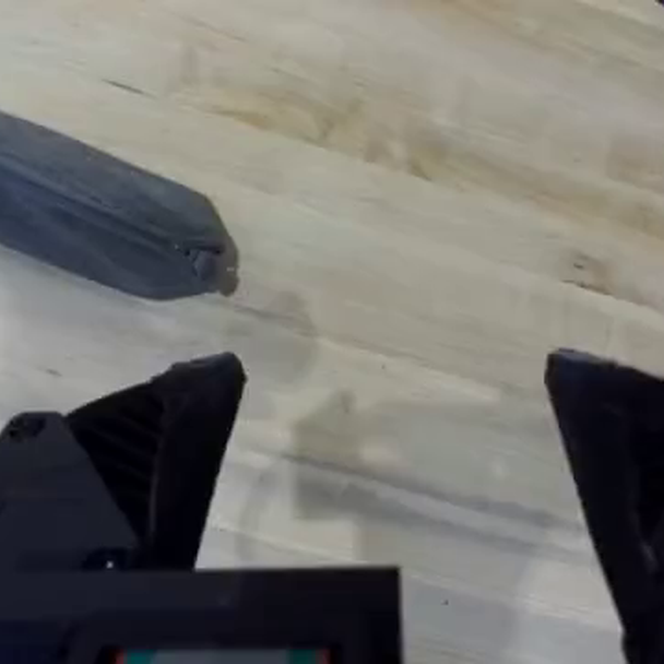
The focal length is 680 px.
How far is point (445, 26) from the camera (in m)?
0.525
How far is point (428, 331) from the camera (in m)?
0.493
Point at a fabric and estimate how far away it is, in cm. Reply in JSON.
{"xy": [19, 183], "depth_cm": 38.5}
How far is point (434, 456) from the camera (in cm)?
48.2
